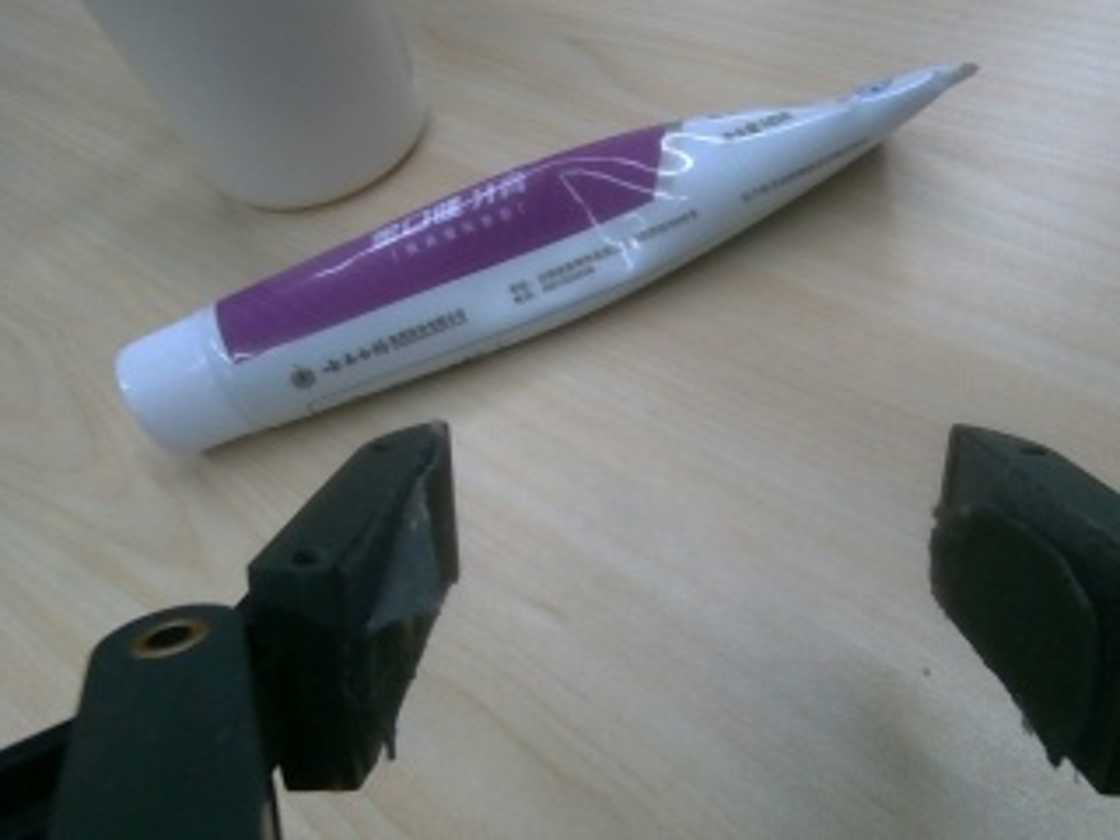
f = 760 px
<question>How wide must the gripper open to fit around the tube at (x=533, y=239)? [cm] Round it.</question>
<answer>approximately 4 cm</answer>
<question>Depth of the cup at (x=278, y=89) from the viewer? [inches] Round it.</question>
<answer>approximately 8 in</answer>
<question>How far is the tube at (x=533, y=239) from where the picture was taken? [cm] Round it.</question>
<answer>approximately 17 cm</answer>
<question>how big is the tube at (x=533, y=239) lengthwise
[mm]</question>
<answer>approximately 196 mm</answer>
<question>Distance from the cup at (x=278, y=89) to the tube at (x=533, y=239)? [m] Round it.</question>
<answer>approximately 0.08 m</answer>
